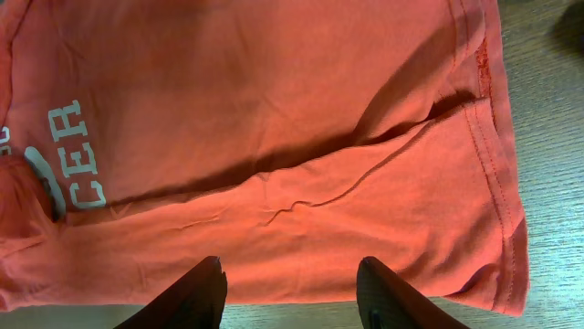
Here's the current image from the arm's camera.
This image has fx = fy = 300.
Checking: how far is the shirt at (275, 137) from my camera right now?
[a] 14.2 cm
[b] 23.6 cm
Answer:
b
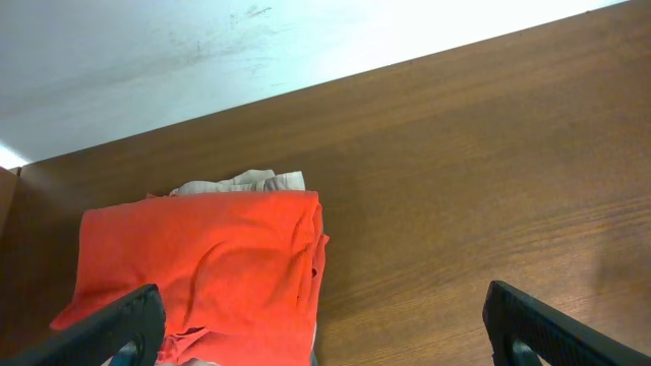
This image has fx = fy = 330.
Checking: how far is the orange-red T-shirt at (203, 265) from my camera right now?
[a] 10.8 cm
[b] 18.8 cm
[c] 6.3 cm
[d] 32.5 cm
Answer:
d
